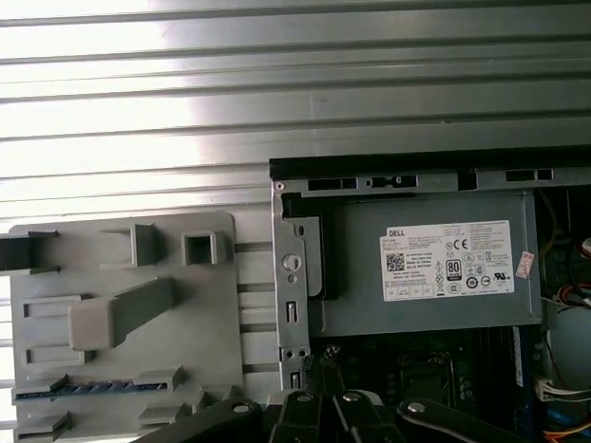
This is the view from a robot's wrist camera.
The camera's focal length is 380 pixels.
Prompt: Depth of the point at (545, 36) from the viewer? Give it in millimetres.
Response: It's about 385 mm away.

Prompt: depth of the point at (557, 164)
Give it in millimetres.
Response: Its depth is about 210 mm.

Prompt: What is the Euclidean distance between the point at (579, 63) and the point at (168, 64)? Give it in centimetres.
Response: Looks like 41.9 cm.

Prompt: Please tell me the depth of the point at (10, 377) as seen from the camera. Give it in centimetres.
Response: Approximately 36.4 cm.

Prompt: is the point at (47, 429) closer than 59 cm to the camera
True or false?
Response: true

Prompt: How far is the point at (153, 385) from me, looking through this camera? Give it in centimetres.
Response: Approximately 34.0 cm.

